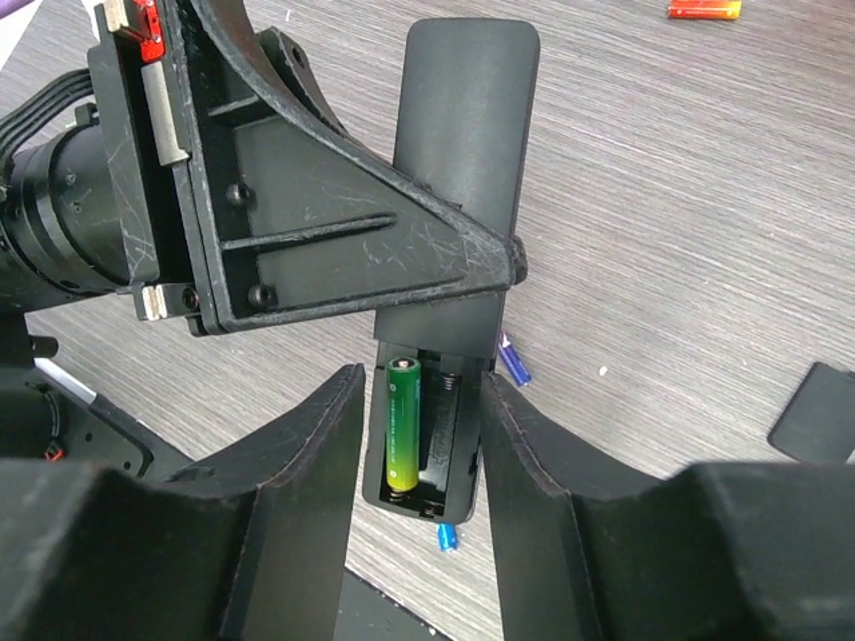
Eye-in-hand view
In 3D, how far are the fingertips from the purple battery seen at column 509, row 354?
18.7 cm

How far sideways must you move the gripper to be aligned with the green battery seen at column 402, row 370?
0.5 cm to the left

